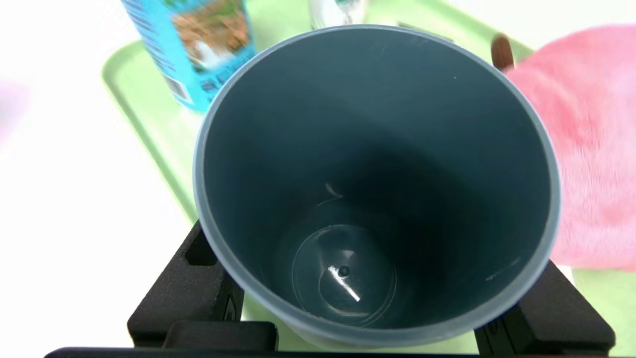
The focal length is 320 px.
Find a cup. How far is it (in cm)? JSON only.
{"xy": [377, 174], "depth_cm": 14.3}
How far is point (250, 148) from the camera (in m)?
0.102
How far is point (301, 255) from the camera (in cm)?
16.9
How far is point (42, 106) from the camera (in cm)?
25.6
